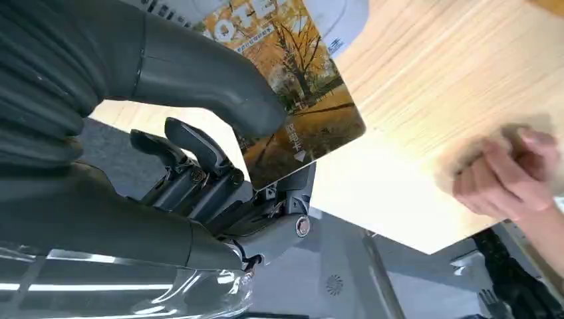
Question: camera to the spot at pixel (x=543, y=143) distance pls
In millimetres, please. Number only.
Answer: 316

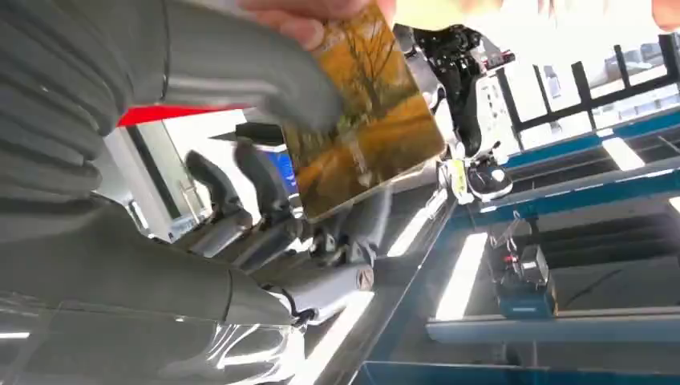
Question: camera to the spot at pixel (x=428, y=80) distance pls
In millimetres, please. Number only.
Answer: 1618

